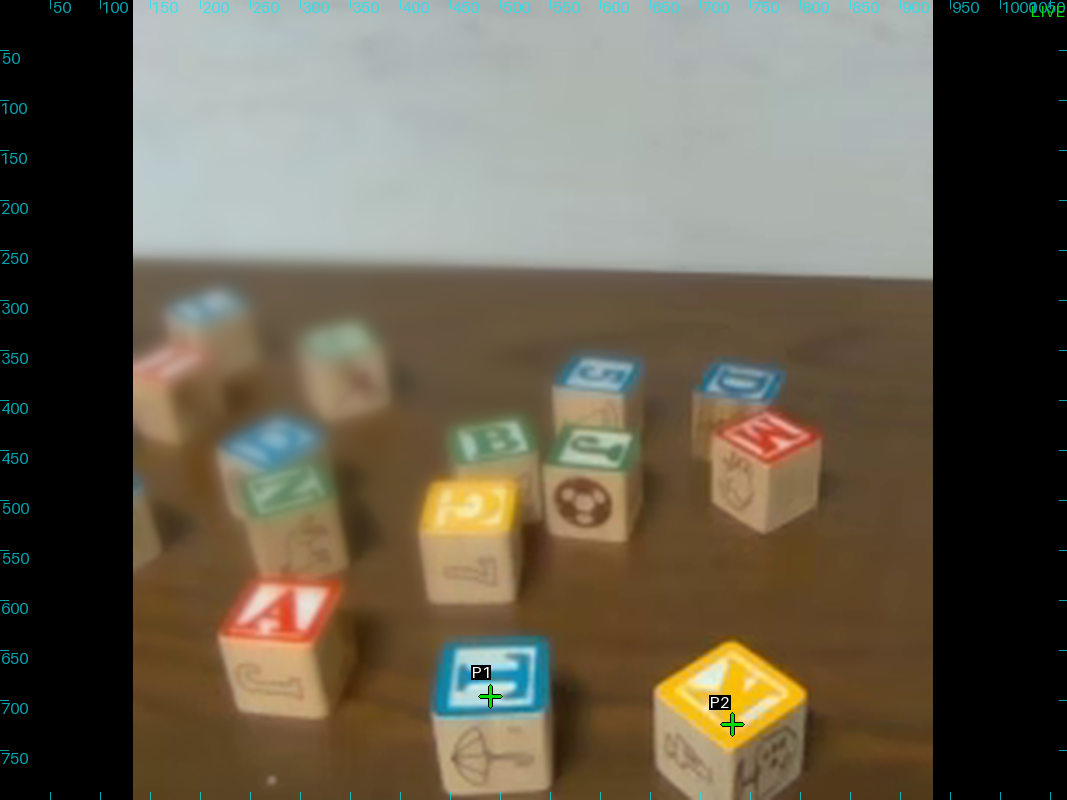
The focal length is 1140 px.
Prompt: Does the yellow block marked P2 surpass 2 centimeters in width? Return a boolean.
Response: true

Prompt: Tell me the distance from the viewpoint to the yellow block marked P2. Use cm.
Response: The camera sees the yellow block marked P2 at a depth of 29.3 centimeters.

